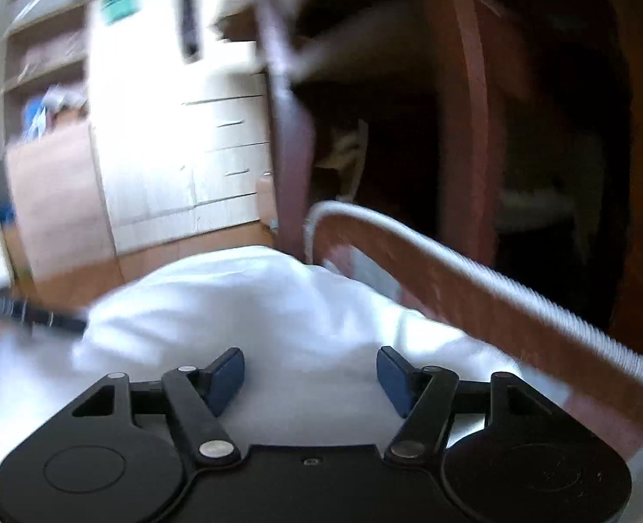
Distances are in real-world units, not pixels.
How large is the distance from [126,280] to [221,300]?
2.990ft

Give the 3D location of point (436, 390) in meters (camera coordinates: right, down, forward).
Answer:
(0.031, 0.034, 0.079)

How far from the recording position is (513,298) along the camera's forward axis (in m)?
0.14

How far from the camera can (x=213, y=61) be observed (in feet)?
3.56

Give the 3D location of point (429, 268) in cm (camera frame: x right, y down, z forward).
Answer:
(6.1, 0.4, 17.7)

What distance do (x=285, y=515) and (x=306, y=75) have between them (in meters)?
0.45

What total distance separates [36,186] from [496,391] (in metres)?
1.46

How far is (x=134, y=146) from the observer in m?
1.05

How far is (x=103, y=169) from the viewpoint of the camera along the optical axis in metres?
1.02

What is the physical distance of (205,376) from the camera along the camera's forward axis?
3.65 inches

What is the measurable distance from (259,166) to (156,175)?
42.9 centimetres

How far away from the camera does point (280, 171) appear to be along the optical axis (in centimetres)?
46.8

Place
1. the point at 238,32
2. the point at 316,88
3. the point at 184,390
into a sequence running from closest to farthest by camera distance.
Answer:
the point at 184,390 → the point at 316,88 → the point at 238,32

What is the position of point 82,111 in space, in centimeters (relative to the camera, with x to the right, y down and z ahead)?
(-96.3, -63.8, 96.3)

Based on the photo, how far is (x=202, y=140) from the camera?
1.18m

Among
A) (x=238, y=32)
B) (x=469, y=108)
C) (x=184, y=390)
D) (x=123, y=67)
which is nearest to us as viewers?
(x=184, y=390)

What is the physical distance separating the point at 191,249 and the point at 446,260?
1093 mm

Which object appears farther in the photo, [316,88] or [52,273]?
[52,273]

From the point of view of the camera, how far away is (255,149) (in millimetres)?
1293

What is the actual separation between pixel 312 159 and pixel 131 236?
100.8 centimetres

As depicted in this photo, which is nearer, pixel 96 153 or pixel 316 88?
pixel 316 88

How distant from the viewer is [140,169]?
3.597ft

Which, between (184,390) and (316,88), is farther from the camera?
(316,88)
